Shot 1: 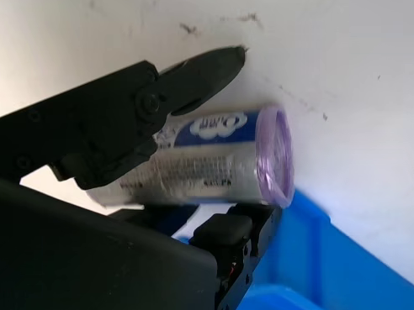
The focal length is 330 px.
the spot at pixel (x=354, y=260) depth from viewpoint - 21.5 cm
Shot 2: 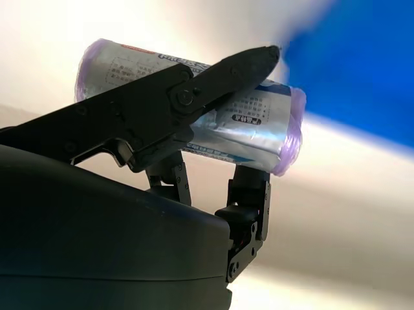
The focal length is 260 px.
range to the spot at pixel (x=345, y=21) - 24.5 cm
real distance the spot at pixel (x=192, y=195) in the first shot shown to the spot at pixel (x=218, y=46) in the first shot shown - 7.1 cm
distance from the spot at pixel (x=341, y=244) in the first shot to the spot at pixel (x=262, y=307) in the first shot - 15.5 cm
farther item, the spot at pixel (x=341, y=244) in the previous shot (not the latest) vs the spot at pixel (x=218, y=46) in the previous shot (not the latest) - The spot at pixel (x=341, y=244) in the previous shot (not the latest)
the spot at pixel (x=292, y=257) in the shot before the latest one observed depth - 17.6 cm
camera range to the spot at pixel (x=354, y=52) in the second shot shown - 26.1 cm
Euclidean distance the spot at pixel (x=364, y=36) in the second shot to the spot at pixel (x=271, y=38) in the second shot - 9.1 cm
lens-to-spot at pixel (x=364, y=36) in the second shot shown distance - 25.1 cm
